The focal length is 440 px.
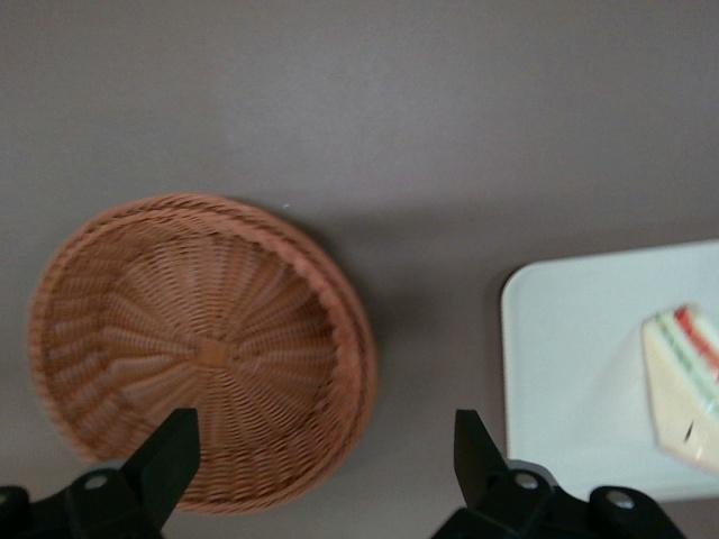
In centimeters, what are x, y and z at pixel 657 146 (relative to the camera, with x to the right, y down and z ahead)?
(25.1, -11.0, 36.8)

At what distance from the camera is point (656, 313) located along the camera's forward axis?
0.403 m

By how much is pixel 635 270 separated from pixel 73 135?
20.01 inches

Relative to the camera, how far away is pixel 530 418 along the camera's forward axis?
43.1 centimetres

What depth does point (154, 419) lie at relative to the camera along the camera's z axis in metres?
0.422

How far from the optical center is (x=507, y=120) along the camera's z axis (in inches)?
14.33

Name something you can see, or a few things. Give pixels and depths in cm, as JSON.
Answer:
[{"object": "sandwich", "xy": [685, 383], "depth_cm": 41.9}, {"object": "tray", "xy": [562, 372], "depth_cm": 41.9}]

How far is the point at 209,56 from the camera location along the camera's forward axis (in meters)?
0.353

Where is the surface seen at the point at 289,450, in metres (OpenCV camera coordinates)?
(-0.070, 0.168, 0.415)

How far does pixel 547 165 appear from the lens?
0.373 meters

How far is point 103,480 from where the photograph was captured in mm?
105

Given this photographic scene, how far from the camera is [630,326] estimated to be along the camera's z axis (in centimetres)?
40.7

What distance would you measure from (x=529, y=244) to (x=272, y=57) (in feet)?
0.889

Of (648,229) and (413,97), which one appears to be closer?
(413,97)

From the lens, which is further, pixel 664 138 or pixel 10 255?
pixel 10 255

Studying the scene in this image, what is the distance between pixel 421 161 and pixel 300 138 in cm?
10.5

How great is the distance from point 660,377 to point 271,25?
475 millimetres

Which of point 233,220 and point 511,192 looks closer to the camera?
point 233,220
